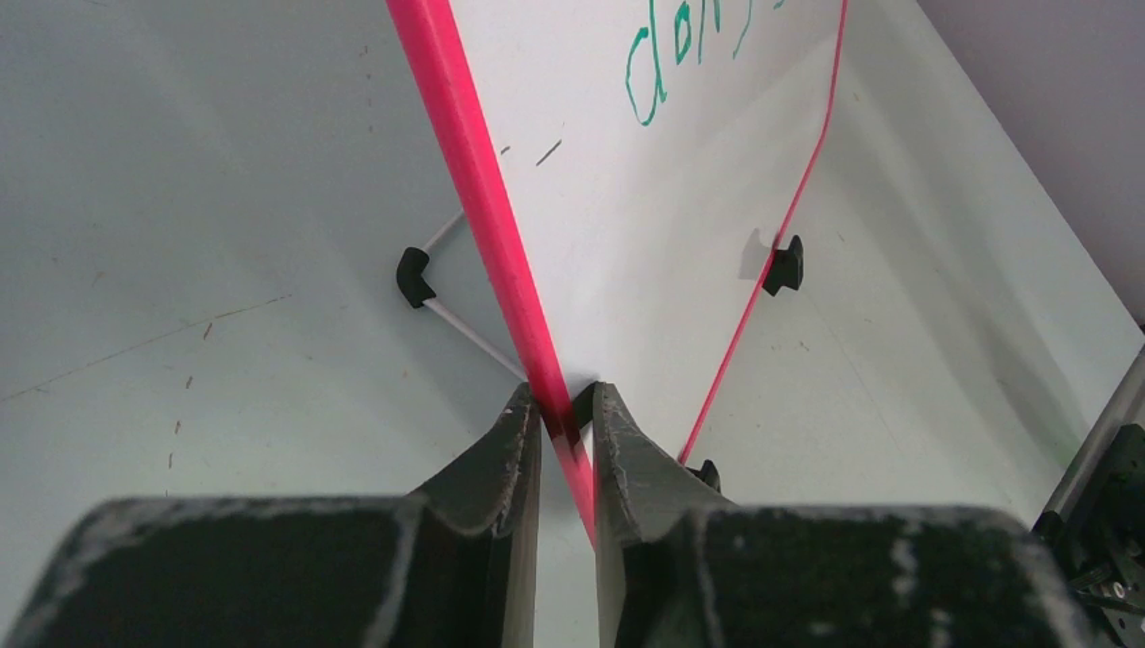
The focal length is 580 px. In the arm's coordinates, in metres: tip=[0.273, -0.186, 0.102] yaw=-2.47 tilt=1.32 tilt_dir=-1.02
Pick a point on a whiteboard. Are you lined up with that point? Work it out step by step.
Whiteboard: at (629, 131)
Where the gripper would land if lowered vertically: (570, 399)
Offset right in the picture ≈ -0.012 m, after correcting for the viewing angle (in raw pixels, the point is right of the landing spot)
Offset up in the picture ≈ 0.038 m
Picture right, in the arm's axes = (cos(yaw), sin(yaw)) = (cos(-2.47), sin(-2.47)) = (-0.783, -0.622)
Picture up, in the arm's axes = (-sin(yaw), cos(yaw)) = (0.622, -0.783)
Move = offset right × picture right + offset up × picture up = -0.012 × (-0.783, -0.622) + 0.038 × (0.622, -0.783) = (0.033, -0.022) m
Goal = tip + move = (0.273, -0.186) + (0.033, -0.022) = (0.306, -0.208) m
Distance to move = √(0.033² + (-0.022)²) = 0.040 m
Lined up (within 0.02 m)? 0.040 ≥ 0.02, so no
